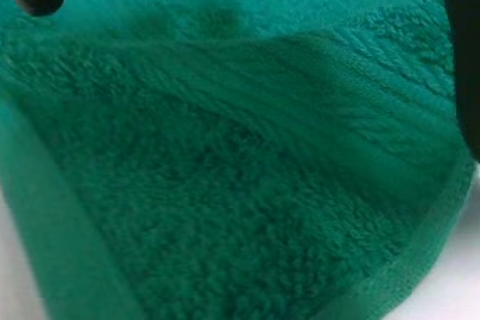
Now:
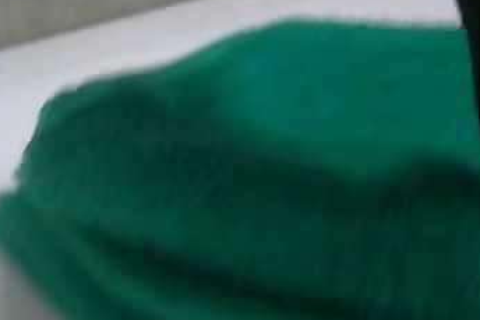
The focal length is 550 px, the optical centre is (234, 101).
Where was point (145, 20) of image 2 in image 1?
out of view
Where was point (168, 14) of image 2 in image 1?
out of view
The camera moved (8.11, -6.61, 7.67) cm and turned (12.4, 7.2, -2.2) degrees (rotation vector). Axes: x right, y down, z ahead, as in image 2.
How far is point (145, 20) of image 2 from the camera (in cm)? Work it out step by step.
Same point in image 1: out of view, so can't triangulate
Depth ≈ 62.1 cm
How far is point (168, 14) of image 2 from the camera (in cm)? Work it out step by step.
Same point in image 1: out of view, so can't triangulate
Depth ≈ 63.1 cm
